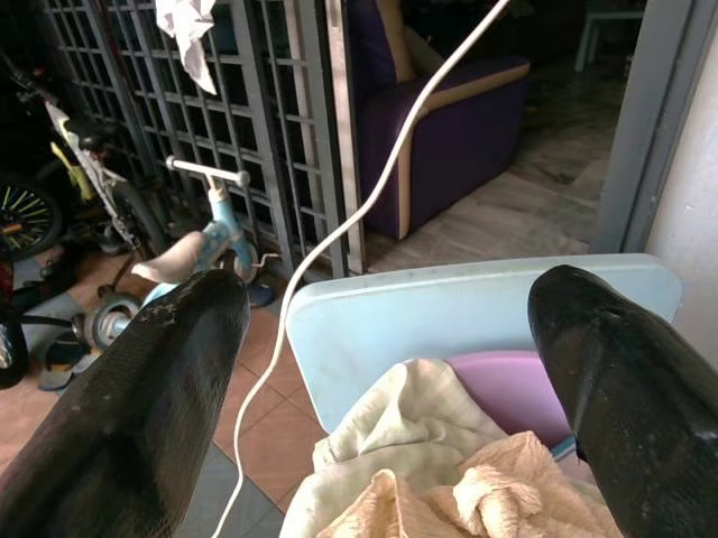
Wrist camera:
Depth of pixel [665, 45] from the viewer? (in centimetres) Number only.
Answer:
57.0
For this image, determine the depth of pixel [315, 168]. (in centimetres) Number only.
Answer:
114.5
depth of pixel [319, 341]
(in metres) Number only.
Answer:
0.418
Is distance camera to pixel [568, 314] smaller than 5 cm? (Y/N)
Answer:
N.
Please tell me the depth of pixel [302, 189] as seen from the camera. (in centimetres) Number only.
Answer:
120.9
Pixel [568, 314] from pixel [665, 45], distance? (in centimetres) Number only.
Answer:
66.4
